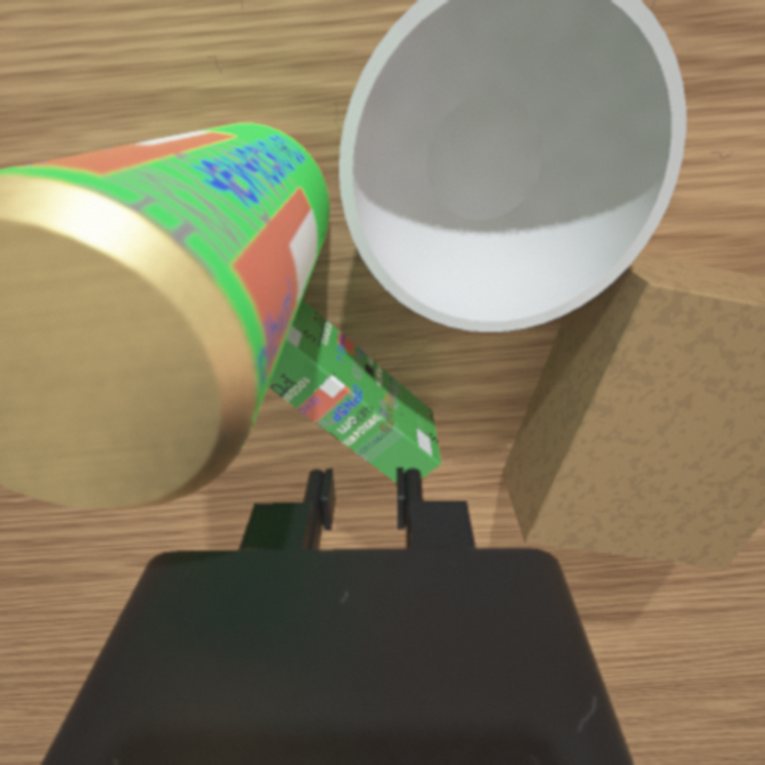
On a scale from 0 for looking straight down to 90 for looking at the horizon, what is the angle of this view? 30 degrees
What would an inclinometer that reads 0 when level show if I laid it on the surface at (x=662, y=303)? 0 degrees
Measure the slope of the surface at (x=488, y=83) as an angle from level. 34 degrees
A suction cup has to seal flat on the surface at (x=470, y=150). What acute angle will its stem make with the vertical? 0 degrees
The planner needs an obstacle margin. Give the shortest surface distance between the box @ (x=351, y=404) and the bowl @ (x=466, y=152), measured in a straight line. 3.7 centimetres
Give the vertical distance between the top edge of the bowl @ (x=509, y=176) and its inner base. 3.8 centimetres
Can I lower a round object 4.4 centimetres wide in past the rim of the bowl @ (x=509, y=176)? yep
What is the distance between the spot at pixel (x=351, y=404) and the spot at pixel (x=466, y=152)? 9.8 centimetres
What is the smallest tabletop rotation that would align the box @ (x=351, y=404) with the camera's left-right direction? 44 degrees
